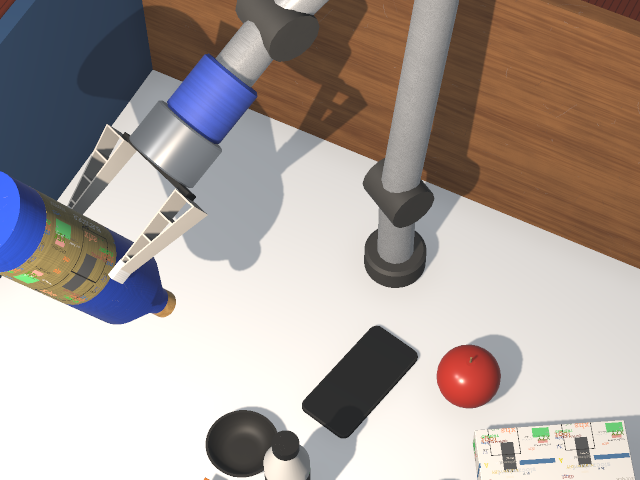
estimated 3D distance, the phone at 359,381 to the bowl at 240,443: 0.16 m
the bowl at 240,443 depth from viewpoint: 1.91 m
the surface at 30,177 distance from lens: 2.01 m
